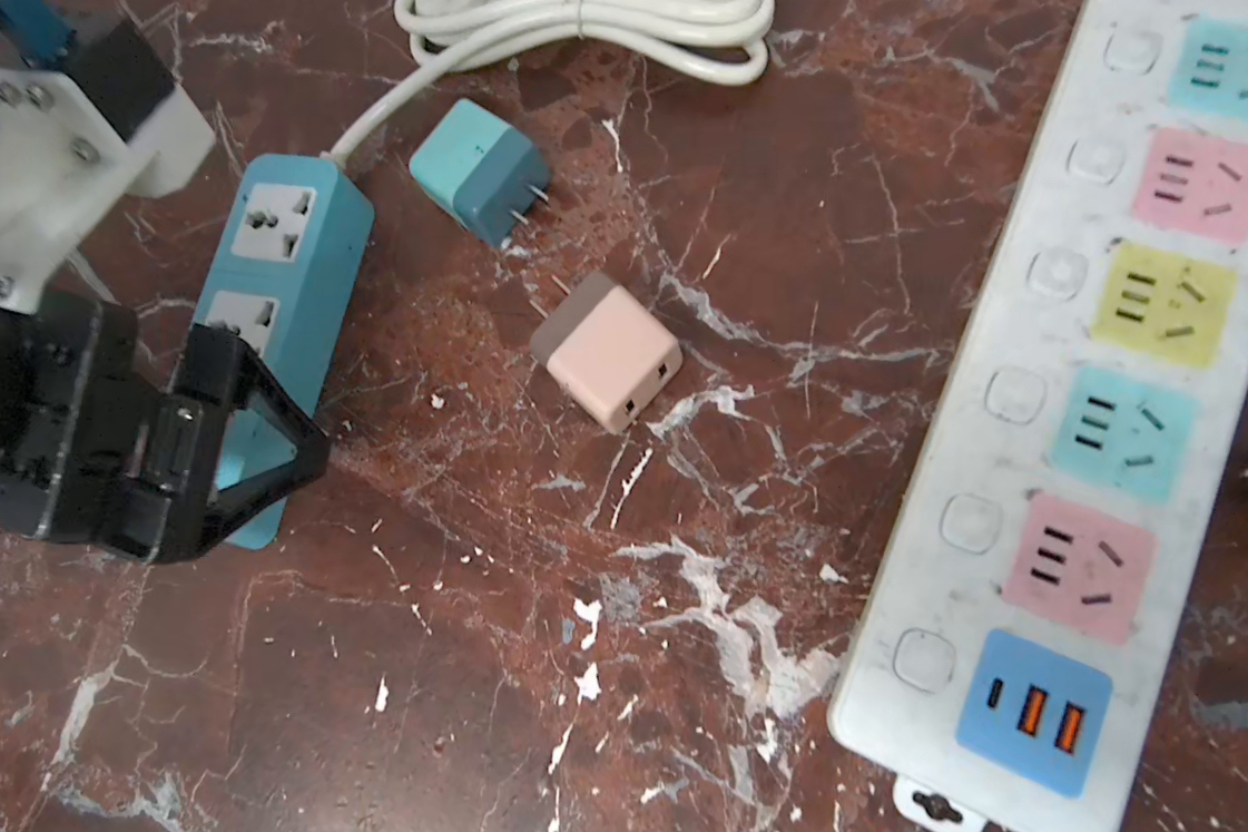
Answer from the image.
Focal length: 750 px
(1) Select the object that is smaller in real life: the pink plug at (611,355) or the long white strip at (1120,319).
Solution: pink plug
(2) From this view, does the teal plug at (478,168) appear narrower than 2 cm? (Y/N)
Solution: N
(3) Quick one: in the image, is the long white strip at (1120,319) right of the teal plug at (478,168) or left of it?
Solution: right
